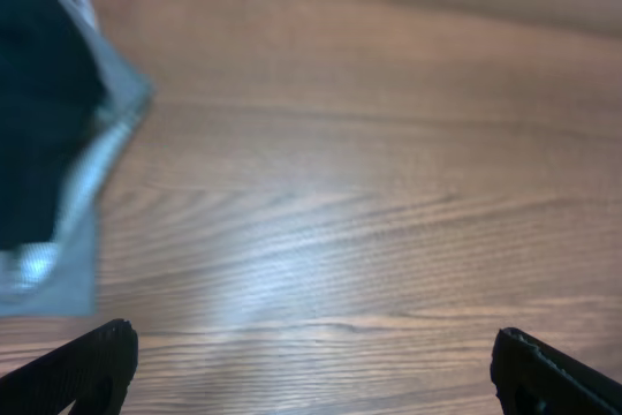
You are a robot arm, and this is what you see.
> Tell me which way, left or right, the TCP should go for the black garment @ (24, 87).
left
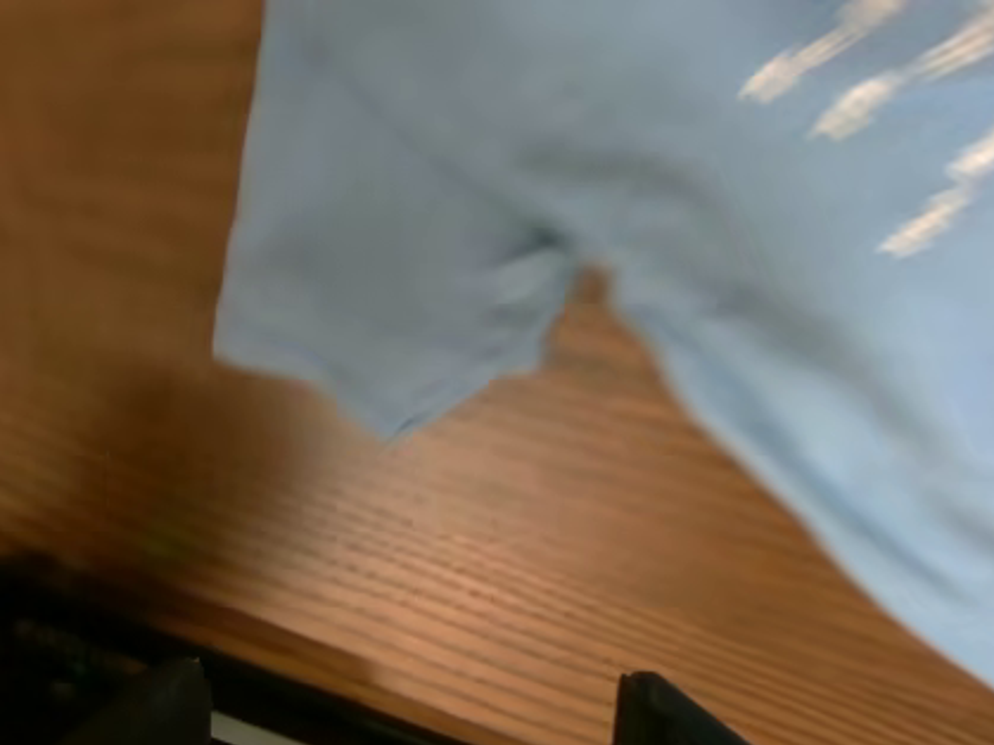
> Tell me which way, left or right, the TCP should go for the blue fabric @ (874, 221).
right
